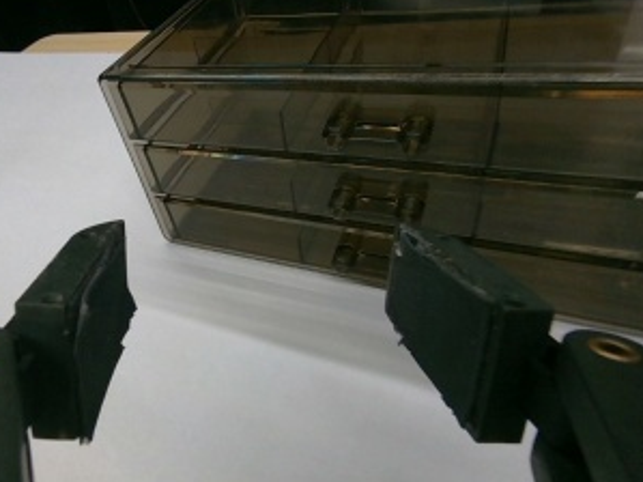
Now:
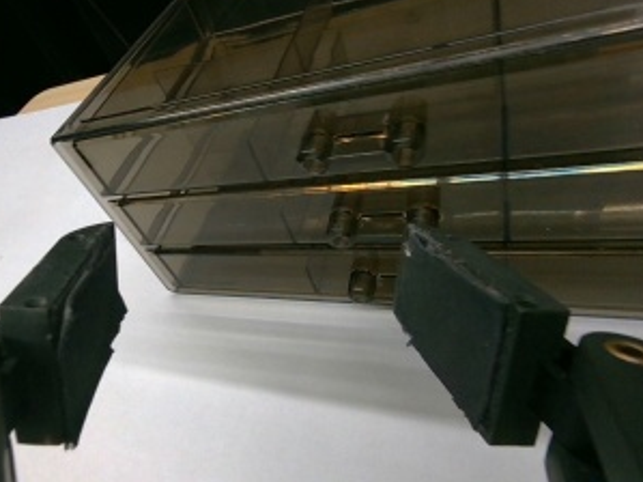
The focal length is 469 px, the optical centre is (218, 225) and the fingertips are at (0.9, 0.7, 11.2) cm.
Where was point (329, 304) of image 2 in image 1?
[311, 271]
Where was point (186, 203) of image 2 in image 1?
[199, 158]
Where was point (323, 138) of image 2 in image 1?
[347, 122]
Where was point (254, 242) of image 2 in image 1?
[258, 204]
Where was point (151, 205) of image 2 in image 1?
[170, 154]
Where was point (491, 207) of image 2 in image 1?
[468, 206]
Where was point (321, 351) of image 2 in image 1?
[297, 310]
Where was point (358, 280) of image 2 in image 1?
[341, 253]
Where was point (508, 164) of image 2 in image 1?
[489, 172]
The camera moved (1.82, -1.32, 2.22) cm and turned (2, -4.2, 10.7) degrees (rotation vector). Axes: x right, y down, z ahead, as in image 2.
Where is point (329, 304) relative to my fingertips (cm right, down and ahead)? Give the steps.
Match in image 1: (311, 271)
Lens distortion: small
With the camera's turn undone = (311, 271) rotated by (-2, 4.2, -10.7) degrees = (356, 267)
Shift in y = 267 - 304 = -37 px
Pixels from centre = 267 - 225 = 42 px
Depth = (focal length × move down - pixels from centre × move ahead) / shift = (469 × (-1.32) - 42 × 2.22) / (-37) = (-619.08 - 93.24) / (-37) = -712.32 / (-37) = 19.3 cm
Right of the camera = (x - centre x) × depth / focal length = (329 - 218) × 19.3 / 469 = 4.6 cm
Down from the camera = (y - centre y) × depth / focal length = (304 - 225) × 19.3 / 469 = 3.3 cm
Offset = (right, down, depth) - fingertips = (4.6, 3.3, 19.3) - (0.9, 0.7, 11.2) = (3.7, 2.6, 8.1) cm
If I closed now, would that point be between the fingertips? no
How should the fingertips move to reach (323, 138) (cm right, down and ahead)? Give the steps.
Match in image 1: (347, 122)
Lens distortion: small
With the camera's turn undone = (347, 122) rotated by (-2, 4.2, -10.7) degrees = (363, 111)
Shift in x = 363 - 323 = 40 px
Pixels from centre = 363 - 218 = 145 px
Depth = (focal length × move right - pixels from centre × move ahead) / shift = (469 × 1.82 - 145 × 2.22) / 40 = (853.58 - 321.9) / 40 = 531.68 / 40 = 13.3 cm
Right of the camera = (x - centre x) × depth / focal length = (323 - 218) × 13.3 / 469 = 3.0 cm
Down from the camera = (y - centre y) × depth / focal length = (138 - 225) × 13.3 / 469 = -2.5 cm
Offset = (right, down, depth) - fingertips = (3.0, -2.5, 13.3) - (0.9, 0.7, 11.2) = (2.1, -3.2, 2.1) cm
If I closed now, would that point be between the fingertips? no
